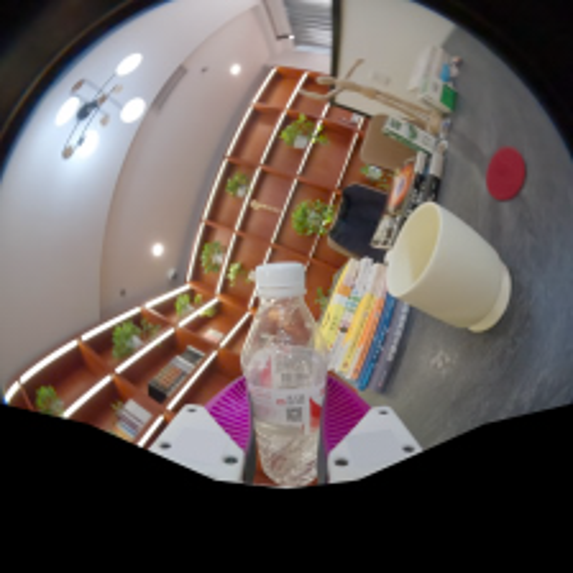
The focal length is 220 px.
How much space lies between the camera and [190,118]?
59.46 inches

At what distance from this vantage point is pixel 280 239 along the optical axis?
252.4cm

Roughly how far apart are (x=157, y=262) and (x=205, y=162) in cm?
123.9

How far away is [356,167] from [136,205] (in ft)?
7.53

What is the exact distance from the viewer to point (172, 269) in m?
2.45

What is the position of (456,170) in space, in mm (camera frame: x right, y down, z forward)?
(296, -203, 261)

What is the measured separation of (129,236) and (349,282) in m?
1.95

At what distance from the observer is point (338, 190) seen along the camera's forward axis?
2.12m

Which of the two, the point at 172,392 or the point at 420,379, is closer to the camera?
the point at 420,379

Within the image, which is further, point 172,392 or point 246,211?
point 246,211

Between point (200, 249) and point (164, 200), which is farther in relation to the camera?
point (200, 249)

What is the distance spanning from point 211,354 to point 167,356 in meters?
0.47

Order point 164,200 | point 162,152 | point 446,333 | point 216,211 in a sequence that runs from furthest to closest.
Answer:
point 216,211, point 164,200, point 162,152, point 446,333

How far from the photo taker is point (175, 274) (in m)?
2.51

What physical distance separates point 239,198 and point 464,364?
2.68 m

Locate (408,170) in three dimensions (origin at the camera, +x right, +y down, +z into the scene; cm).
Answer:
(27.9, -26.8, 41.1)

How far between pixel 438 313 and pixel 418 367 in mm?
136

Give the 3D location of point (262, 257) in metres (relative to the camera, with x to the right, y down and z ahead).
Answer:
(-0.298, -0.338, 2.615)

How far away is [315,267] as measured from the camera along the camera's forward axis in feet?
8.46

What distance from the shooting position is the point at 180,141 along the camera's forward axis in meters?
1.59

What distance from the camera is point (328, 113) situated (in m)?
2.06

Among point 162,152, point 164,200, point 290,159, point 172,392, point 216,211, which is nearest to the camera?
point 172,392

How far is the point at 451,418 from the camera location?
0.454 ft
